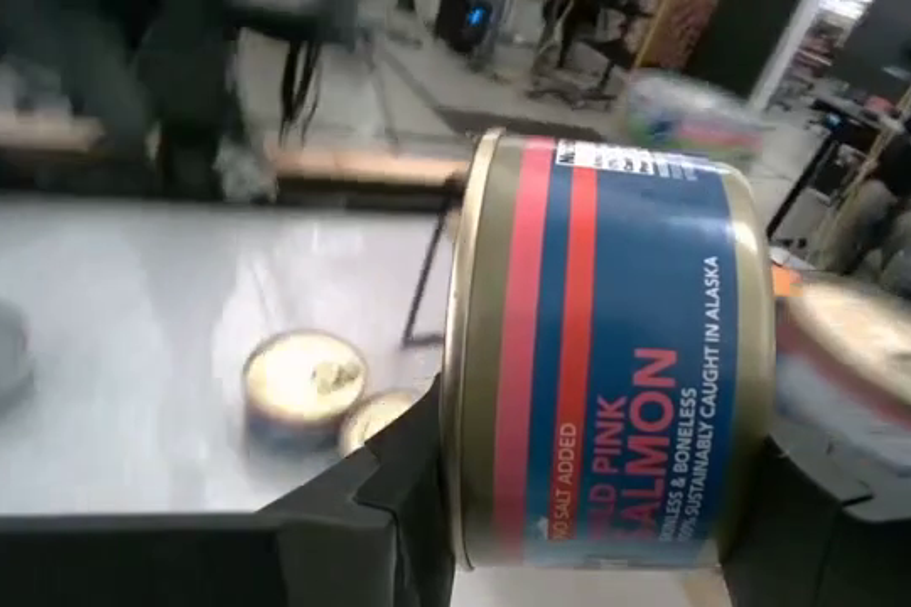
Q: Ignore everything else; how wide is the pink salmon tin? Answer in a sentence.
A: That'd be about 4.7 cm.
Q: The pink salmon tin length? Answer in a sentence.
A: My estimate is 7.1 cm.
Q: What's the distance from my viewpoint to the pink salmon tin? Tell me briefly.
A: About 7.6 cm.
